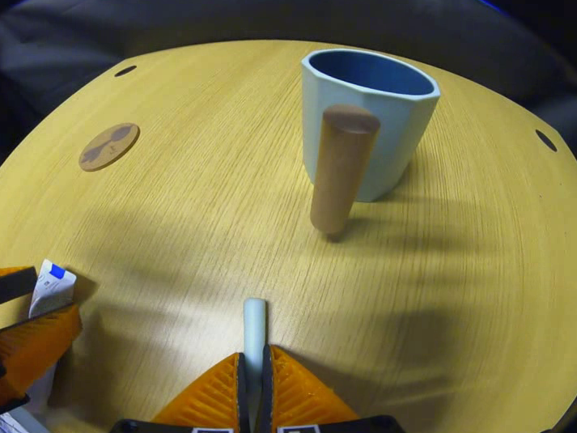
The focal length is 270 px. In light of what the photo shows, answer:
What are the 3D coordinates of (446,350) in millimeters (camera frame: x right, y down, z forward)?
(110, 93, 127)

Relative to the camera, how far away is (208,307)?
0.485 feet

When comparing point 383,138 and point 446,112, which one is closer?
point 383,138

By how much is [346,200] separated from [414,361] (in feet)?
0.395

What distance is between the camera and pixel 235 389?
0.086 m

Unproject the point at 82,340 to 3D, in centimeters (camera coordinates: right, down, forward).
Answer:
(-15.6, 10.3, 13.0)

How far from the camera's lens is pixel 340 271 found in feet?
0.523

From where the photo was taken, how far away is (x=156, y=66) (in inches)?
14.93

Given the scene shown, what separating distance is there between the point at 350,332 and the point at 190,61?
508 mm

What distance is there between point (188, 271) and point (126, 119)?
262mm

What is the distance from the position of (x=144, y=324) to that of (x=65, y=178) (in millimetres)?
233

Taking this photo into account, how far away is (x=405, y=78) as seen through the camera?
5.45 inches

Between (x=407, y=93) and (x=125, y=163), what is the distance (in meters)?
0.259

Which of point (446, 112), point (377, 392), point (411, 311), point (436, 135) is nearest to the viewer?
point (377, 392)

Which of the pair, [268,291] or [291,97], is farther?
[291,97]

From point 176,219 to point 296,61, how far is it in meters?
0.329

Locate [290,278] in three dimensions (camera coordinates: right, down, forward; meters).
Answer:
(0.002, 0.044, 0.158)

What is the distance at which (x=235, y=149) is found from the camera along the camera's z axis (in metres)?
0.221

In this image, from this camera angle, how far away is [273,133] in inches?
9.05

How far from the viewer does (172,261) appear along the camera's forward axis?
16.6 centimetres

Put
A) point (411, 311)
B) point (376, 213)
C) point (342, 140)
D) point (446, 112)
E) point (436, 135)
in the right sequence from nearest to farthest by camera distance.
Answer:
point (342, 140) → point (411, 311) → point (376, 213) → point (436, 135) → point (446, 112)

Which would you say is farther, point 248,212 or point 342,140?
point 248,212

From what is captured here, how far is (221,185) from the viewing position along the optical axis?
0.652 ft
